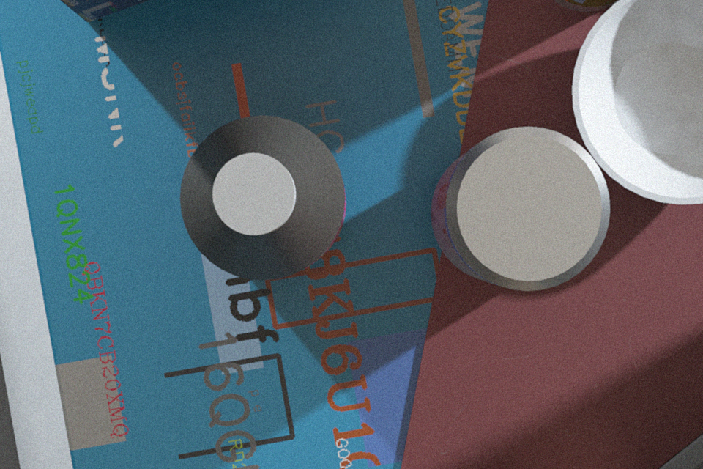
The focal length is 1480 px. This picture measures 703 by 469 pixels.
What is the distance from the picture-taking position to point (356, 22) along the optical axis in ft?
2.352

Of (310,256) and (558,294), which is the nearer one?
(310,256)

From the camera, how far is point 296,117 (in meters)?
0.717

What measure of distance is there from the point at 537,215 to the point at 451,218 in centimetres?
3.4

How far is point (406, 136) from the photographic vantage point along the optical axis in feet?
2.351

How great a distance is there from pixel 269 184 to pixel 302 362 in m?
0.192

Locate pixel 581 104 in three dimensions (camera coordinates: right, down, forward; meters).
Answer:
(0.106, -0.060, 0.686)

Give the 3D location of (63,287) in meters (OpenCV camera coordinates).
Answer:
(-0.139, 0.026, 0.717)

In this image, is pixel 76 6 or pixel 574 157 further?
pixel 76 6

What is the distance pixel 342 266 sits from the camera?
71.7 cm

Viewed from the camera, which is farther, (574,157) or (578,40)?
(578,40)

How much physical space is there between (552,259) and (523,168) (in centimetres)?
3.8

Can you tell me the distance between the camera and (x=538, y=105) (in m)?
0.715

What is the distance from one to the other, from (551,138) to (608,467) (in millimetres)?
198

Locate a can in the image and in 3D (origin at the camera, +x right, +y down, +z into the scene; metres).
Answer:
[522,209], at (0.068, -0.010, 0.592)

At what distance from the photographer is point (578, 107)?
0.680 metres

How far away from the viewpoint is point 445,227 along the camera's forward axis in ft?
2.012

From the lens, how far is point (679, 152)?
0.711 meters
